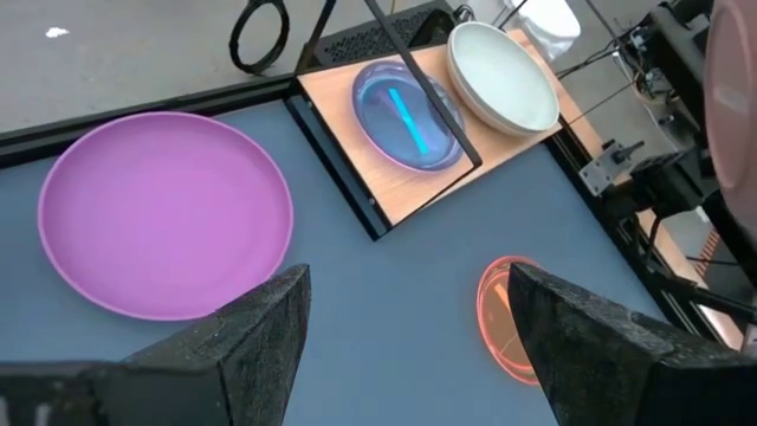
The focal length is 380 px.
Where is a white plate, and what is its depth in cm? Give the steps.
Pixel: (503, 77)
Edge pixels: (452, 33), (547, 128)
Size in the image = √((547 − 452)² + (128 − 33)²) = 134 px
Real size ≈ 18.9 cm
Depth = focal length × real size / size in the image = 380 × 18.9 / 134 = 53.6 cm
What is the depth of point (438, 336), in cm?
43.1
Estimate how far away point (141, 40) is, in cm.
131.0
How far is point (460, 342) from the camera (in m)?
0.440
